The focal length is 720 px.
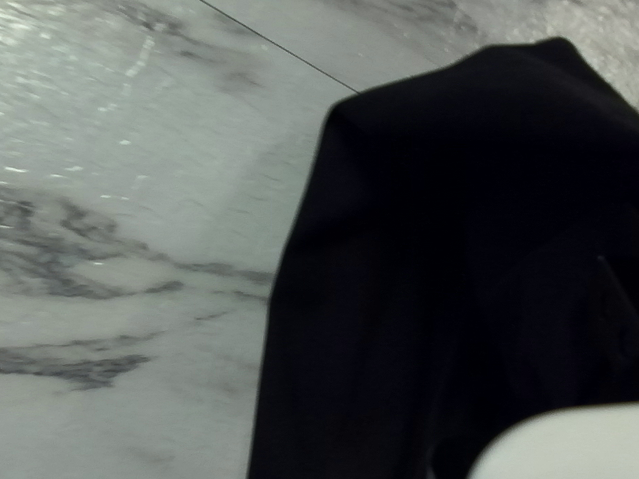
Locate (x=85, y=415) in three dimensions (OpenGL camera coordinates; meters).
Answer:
(-0.083, -0.063, -0.263)

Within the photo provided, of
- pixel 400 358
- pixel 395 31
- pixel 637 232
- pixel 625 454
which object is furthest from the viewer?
pixel 395 31

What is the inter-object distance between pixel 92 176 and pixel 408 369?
0.14m

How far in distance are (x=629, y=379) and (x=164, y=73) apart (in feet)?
0.73

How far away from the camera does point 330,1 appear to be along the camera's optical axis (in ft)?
0.98

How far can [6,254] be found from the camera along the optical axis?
26.3 centimetres

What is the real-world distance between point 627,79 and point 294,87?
0.16 meters

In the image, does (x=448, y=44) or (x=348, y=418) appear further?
(x=448, y=44)

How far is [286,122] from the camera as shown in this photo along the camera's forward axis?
0.29m

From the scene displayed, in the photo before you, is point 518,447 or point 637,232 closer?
point 518,447

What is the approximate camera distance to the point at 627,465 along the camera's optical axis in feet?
0.23

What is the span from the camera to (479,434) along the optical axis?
257mm

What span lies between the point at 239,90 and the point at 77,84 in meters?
0.06

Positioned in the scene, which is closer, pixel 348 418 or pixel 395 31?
pixel 348 418

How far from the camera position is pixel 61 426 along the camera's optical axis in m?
0.26

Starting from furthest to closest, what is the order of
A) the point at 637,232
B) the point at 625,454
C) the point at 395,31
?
1. the point at 395,31
2. the point at 637,232
3. the point at 625,454

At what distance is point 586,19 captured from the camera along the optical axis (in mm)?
327

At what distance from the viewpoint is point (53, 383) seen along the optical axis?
262mm

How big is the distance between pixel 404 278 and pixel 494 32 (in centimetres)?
12.7

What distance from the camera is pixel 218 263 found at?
10.99 inches

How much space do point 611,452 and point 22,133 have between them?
24.6cm

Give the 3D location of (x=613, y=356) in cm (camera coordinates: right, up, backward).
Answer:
(5.0, -2.0, -12.0)

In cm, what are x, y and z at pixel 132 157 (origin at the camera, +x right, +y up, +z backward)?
(-6.9, 3.1, -27.6)
